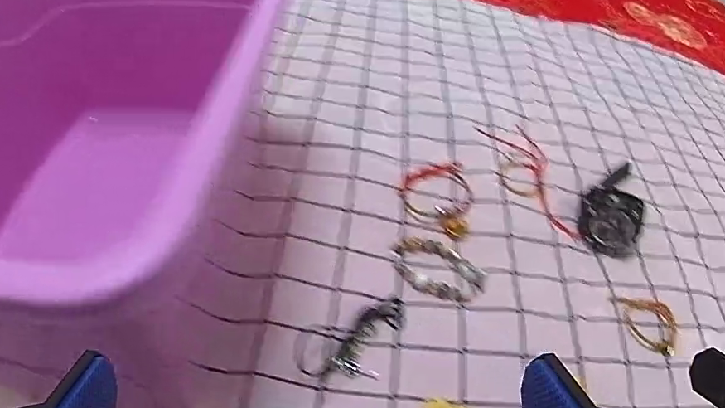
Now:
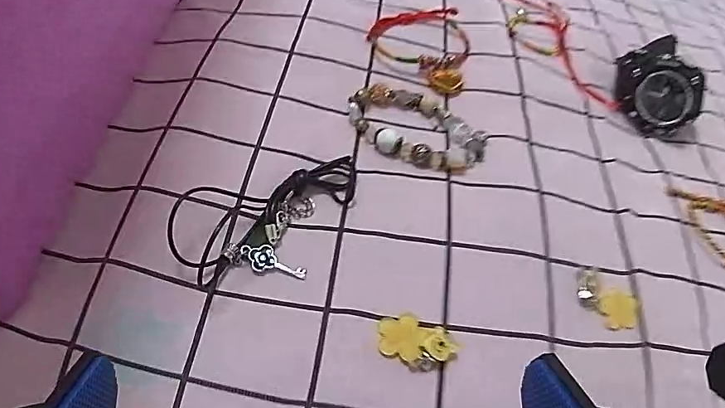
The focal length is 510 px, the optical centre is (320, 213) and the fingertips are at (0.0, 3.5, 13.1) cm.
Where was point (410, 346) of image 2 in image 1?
out of view
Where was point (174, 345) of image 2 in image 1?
out of view
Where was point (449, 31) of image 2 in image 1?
[457, 182]
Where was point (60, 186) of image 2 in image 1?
[209, 322]
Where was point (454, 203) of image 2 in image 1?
[465, 323]
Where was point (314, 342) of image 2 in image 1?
out of view
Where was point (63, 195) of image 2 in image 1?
[209, 327]
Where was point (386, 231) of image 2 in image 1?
[424, 345]
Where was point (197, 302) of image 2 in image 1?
[312, 396]
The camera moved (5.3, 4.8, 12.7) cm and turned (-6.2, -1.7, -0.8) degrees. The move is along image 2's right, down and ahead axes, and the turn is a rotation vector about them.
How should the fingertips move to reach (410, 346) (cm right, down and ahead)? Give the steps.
In image 1: out of view, so can't triangulate
Depth by eye ≈ 18.9 cm
Right of the camera ≈ 3.4 cm
Down from the camera ≈ 5.1 cm
From the fingertips = (right, down, depth) - fingertips = (3.4, 5.1, 18.9) - (0.0, 3.5, 13.1) = (3.4, 1.6, 5.8) cm
Is that point where the fingertips would close? no
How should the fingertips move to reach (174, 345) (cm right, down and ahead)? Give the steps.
In image 1: out of view, so can't triangulate
Depth by eye ≈ 18.5 cm
Right of the camera ≈ -5.6 cm
Down from the camera ≈ 5.0 cm
From the fingertips = (right, down, depth) - fingertips = (-5.6, 5.0, 18.5) - (0.0, 3.5, 13.1) = (-5.6, 1.5, 5.4) cm
Is that point where the fingertips would close? no
